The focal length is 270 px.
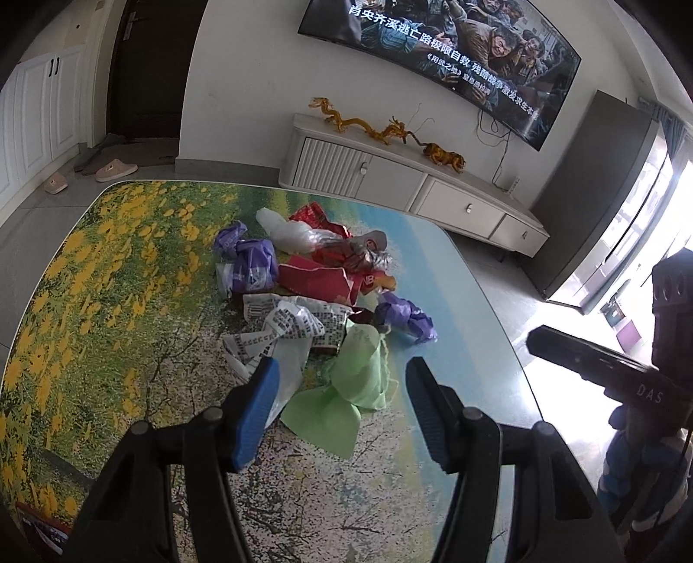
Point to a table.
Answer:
(108, 303)

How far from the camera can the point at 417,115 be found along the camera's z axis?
1105mm

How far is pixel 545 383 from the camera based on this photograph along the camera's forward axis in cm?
98.7

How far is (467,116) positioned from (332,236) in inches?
56.49

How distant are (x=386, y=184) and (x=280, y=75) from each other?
734 mm

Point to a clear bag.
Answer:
(290,232)

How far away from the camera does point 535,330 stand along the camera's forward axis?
5.45 inches

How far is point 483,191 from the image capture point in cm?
123.3

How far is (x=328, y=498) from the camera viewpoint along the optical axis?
0.137m

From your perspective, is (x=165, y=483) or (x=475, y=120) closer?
(x=165, y=483)

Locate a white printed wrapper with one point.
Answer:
[286,329]

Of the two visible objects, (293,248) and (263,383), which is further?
(293,248)

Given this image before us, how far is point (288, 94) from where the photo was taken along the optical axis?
0.966 meters

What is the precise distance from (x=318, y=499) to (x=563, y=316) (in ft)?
7.485

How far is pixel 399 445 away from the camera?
7.00 inches

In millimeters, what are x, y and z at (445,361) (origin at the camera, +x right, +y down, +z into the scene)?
(104, 71, 251)

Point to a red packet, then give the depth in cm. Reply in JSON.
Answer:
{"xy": [321, 282], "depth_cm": 22.4}

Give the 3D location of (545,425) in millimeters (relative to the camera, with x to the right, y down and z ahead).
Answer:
(68, 45, 61)

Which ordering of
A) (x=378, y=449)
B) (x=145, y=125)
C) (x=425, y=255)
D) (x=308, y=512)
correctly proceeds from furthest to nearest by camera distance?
(x=145, y=125) > (x=425, y=255) > (x=378, y=449) > (x=308, y=512)

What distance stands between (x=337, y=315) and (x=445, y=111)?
1436 mm

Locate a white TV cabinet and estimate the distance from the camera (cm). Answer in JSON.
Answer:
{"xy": [412, 186], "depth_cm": 115.4}

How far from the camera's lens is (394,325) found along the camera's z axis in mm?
236

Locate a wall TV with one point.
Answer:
(455, 48)
